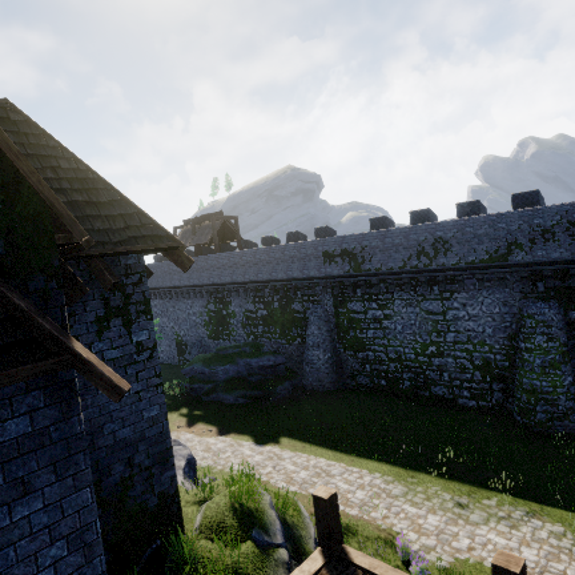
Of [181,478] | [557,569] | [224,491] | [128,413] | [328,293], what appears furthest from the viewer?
[328,293]

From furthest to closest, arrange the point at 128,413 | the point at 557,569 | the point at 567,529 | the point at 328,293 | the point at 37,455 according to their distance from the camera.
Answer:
1. the point at 328,293
2. the point at 567,529
3. the point at 557,569
4. the point at 128,413
5. the point at 37,455

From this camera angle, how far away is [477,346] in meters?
24.1

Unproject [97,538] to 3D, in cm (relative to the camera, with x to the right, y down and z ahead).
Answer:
(-197, 259, 430)

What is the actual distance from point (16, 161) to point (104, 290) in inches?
157

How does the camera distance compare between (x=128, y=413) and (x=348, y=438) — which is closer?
(x=128, y=413)

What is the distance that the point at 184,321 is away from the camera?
41.6 meters

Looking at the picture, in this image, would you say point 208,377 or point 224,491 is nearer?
point 224,491

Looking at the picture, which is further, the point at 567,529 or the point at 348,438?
the point at 348,438

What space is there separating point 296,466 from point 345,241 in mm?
14195

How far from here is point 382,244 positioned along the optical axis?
26.2m

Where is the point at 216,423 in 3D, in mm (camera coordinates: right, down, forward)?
(-4363, 8178, 25509)

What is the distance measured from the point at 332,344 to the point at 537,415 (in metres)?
12.5

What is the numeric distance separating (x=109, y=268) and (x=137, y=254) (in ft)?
3.55

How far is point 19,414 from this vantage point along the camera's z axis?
3.77 metres

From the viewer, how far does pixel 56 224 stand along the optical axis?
4086 mm

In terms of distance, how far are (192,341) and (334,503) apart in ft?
114

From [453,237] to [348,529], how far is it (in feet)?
50.5

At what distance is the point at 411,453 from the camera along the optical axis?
1977cm

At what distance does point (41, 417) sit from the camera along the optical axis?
12.9ft

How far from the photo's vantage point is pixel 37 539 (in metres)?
3.87

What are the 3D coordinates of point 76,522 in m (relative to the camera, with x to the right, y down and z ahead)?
(-2.12, 2.35, 4.15)

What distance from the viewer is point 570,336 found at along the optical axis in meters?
21.3
